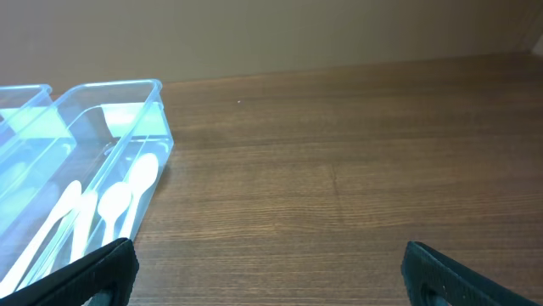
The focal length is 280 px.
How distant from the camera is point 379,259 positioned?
26.4 cm

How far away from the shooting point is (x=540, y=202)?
29.9 cm

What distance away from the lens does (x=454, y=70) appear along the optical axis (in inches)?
21.16

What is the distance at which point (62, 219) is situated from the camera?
1.018 feet

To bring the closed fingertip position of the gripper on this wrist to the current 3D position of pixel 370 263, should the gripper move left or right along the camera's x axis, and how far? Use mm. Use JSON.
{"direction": "right", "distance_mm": 97}

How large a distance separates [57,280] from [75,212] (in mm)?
272

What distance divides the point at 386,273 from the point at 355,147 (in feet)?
0.590

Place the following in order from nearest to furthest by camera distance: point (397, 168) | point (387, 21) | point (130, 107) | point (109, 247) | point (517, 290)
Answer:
1. point (109, 247)
2. point (517, 290)
3. point (397, 168)
4. point (130, 107)
5. point (387, 21)

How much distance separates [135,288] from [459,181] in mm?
376

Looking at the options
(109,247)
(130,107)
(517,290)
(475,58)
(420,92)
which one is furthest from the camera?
(475,58)

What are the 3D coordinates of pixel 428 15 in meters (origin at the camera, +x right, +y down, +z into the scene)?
(0.305, -0.260, 0.520)

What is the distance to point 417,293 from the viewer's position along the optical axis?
8.6 cm

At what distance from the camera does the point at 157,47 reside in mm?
535

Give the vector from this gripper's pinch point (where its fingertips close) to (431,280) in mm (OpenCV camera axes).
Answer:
(47, 2, -16)

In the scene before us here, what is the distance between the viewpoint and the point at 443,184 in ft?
1.077

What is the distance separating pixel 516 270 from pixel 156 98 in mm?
429

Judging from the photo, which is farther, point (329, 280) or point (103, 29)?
point (103, 29)

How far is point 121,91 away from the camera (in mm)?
379

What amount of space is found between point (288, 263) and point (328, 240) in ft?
0.161

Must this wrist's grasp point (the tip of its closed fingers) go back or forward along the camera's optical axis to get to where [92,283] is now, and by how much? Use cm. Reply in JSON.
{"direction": "back", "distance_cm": 2.3}

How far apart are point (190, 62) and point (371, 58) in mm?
373

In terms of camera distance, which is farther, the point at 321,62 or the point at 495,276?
the point at 321,62

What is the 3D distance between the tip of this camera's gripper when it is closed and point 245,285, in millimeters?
185

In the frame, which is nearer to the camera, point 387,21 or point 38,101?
point 38,101

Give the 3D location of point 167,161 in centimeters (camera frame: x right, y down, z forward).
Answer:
(-14.6, 1.3, 39.7)

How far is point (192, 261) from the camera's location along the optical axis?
278mm

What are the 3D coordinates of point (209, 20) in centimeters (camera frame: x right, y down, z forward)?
(-11.1, -24.3, 50.8)
